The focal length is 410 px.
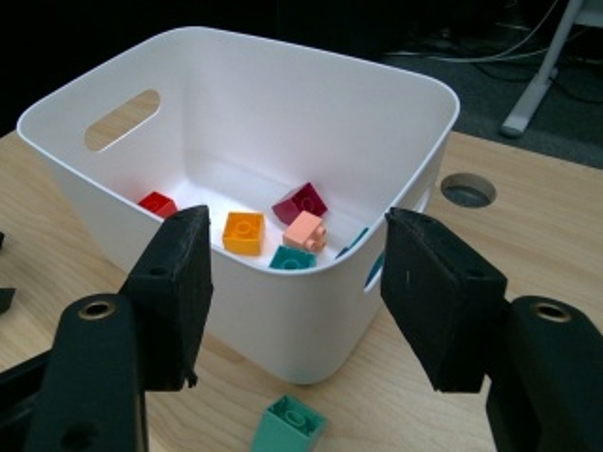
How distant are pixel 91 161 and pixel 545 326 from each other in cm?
34.5

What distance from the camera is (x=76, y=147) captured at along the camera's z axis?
1.028 feet

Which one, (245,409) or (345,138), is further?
(345,138)

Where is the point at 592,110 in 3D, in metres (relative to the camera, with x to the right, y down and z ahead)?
(1.062, -0.426, 1.596)

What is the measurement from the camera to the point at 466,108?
1635 mm

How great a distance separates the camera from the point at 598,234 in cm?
36.6

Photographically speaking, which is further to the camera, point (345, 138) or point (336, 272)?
point (345, 138)

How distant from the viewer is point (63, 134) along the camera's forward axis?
11.77 inches

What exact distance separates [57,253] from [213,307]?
225mm

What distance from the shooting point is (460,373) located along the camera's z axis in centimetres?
8.2

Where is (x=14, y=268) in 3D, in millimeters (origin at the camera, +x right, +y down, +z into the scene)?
(-274, 41, 365)

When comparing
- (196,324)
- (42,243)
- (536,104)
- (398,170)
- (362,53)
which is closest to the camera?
(196,324)

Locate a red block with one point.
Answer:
(159, 206)

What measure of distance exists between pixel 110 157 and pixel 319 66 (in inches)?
7.60

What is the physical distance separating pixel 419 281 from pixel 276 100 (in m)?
0.29

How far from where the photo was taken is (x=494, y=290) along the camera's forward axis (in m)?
0.07

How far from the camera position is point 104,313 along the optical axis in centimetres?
6.7

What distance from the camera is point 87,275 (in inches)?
14.01
